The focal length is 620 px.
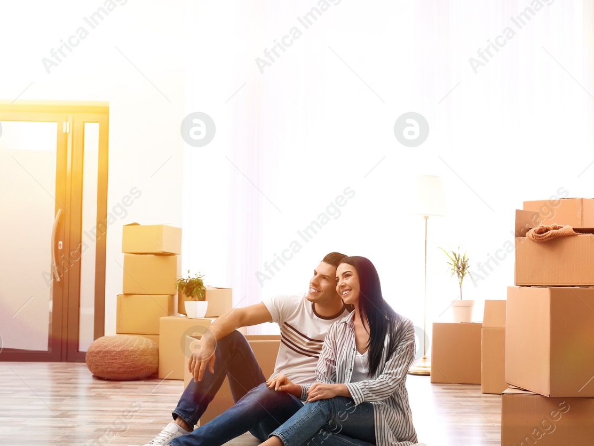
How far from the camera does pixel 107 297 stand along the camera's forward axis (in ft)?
17.0

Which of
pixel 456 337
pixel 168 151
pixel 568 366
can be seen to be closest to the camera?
pixel 568 366

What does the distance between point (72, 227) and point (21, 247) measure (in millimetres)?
473

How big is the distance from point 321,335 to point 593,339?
0.99 m

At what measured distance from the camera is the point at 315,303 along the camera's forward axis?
2.47m

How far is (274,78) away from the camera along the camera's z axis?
206 inches

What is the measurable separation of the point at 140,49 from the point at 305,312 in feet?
11.9

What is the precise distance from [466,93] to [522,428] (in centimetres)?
345

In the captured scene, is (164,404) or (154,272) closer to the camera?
(164,404)

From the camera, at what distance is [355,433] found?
7.45 feet

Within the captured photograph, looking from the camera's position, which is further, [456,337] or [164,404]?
[456,337]

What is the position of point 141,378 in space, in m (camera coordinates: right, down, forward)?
(-1.10, 1.10, 4.40)

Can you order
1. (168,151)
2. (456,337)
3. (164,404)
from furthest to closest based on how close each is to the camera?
(168,151) → (456,337) → (164,404)

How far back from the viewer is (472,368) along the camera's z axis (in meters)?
4.36

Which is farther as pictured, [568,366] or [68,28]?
[68,28]

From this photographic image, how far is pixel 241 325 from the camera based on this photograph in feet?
7.74

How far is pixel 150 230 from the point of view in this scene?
4632mm

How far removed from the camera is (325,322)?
244 cm

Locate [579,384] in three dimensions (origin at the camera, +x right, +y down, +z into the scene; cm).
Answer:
(101, 58, 221)

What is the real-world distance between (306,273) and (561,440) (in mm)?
2965

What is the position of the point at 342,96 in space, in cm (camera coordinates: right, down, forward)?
(38, -105, 521)

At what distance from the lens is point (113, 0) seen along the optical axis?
17.5 feet

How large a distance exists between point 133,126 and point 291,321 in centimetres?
332
